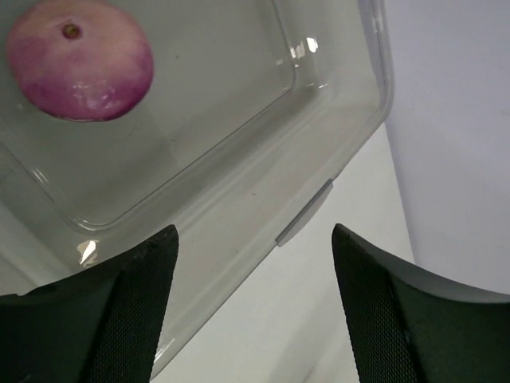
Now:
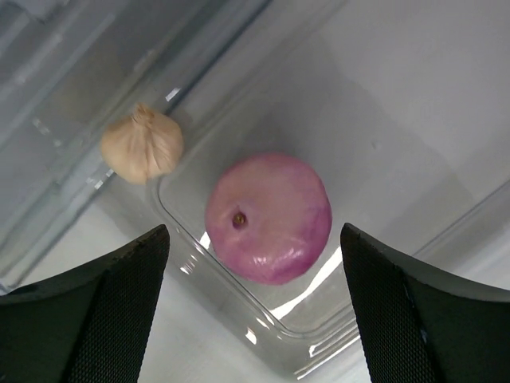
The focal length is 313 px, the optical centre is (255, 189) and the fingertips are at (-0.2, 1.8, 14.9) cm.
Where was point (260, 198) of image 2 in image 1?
[96, 18]
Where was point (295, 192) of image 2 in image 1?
[128, 25]
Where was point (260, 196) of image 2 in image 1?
[95, 16]
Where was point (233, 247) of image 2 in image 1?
[60, 57]
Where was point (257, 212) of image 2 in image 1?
[93, 28]
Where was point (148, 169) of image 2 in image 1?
out of view
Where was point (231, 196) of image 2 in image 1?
[59, 12]
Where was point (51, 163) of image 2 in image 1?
out of view
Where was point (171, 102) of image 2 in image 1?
out of view
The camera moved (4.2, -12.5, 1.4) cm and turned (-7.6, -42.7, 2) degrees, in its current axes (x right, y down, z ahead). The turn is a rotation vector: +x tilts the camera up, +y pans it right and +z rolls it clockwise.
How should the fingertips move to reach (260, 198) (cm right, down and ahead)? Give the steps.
Match in image 1: (96, 18)
Lens distortion: small
Without the rotation = (96, 18) rotated by (7.6, 42.7, -2) degrees = (335, -22)
Parallax in y = -22 - 198 = -220 px
Pixels from centre = -22 - 189 = -211 px
Depth = (focal length · move down - pixels from centre · move ahead) / parallax = (313 · (-12.5) - (-211) · 1.4) / (-220) = (-3912.5 - (-295.4)) / (-220) = -3617.1 / (-220) = 16.4 cm
Right of the camera = (x - centre x) · depth / focal length = (260 - 255) · 16.4 / 313 = 0.3 cm
Down from the camera = (y - centre y) · depth / focal length = (198 - 189) · 16.4 / 313 = 0.5 cm
From the fingertips = (right, down, depth) - fingertips = (0.3, 0.5, 16.4) - (-0.2, 1.8, 14.9) = (0.5, -1.3, 1.5) cm
Would closing now pinch that exact spot? no
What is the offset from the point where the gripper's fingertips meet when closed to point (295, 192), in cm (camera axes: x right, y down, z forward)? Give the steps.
Match in image 1: (128, 25)
Lens distortion: small
Without the rotation = (128, 25) rotated by (7.6, 42.7, -2) degrees = (366, -29)
Parallax in y = -29 - 192 = -221 px
Pixels from centre = -29 - 189 = -218 px
Depth = (focal length · move down - pixels from centre · move ahead) / parallax = (313 · (-12.5) - (-218) · 1.4) / (-221) = (-3912.5 - (-305.2)) / (-221) = -3607.3 / (-221) = 16.3 cm
Right of the camera = (x - centre x) · depth / focal length = (295 - 255) · 16.3 / 313 = 2.1 cm
Down from the camera = (y - centre y) · depth / focal length = (192 - 189) · 16.3 / 313 = 0.2 cm
From the fingertips = (right, down, depth) - fingertips = (2.1, 0.2, 16.3) - (-0.2, 1.8, 14.9) = (2.3, -1.6, 1.4) cm
Would closing now pinch that exact spot? no
